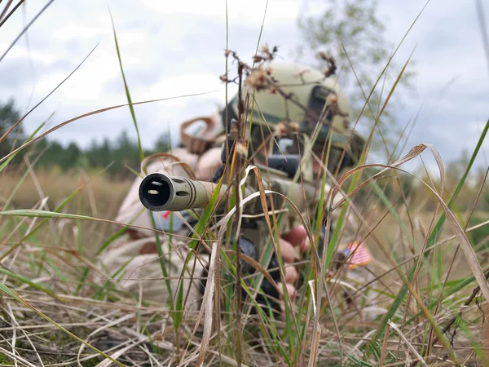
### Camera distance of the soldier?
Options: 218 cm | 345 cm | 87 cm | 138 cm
138 cm

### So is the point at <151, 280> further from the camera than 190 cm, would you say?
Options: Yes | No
No

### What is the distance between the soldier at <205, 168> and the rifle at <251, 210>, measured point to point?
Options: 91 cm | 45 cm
45 cm

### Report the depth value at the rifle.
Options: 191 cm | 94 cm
94 cm

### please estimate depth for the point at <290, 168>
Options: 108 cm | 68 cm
108 cm

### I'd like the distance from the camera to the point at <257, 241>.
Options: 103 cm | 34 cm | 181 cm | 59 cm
103 cm

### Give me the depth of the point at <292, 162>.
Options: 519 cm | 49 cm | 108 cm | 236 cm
108 cm

